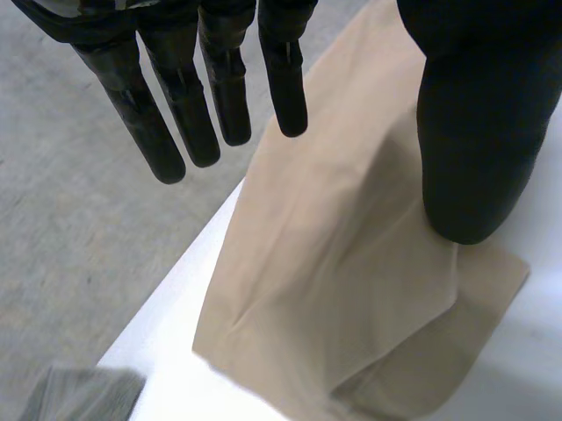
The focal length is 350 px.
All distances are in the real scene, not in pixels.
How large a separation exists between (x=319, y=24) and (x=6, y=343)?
899 millimetres

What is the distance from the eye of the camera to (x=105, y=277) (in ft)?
1.969

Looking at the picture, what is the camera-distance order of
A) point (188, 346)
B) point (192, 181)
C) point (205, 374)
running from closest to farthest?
point (205, 374) → point (188, 346) → point (192, 181)

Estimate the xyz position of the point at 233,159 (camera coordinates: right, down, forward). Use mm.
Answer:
(-102, -114, 722)

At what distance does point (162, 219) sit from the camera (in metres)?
0.649

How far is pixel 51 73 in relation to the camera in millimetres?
571

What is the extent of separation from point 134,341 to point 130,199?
25.4cm

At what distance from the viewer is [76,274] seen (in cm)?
57.9

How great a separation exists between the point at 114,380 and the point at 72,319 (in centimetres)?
28.3

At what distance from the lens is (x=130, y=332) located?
0.559 metres

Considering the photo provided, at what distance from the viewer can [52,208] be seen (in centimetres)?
56.5

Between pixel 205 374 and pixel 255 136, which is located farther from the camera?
pixel 255 136

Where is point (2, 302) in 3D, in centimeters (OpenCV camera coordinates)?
(-43.4, 13.8, 53.0)

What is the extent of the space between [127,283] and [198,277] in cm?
21.6

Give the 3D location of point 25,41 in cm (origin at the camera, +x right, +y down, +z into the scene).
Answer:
(-41.7, -28.0, 55.5)

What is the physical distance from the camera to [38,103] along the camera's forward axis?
0.561m

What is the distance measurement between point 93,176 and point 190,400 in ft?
1.514

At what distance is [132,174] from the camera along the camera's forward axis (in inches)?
24.66

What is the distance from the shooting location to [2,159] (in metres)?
0.536

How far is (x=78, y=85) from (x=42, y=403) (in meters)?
0.488

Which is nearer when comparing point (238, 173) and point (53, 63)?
point (53, 63)

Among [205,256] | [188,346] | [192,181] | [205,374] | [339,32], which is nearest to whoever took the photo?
[205,374]

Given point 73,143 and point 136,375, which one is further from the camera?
point 73,143
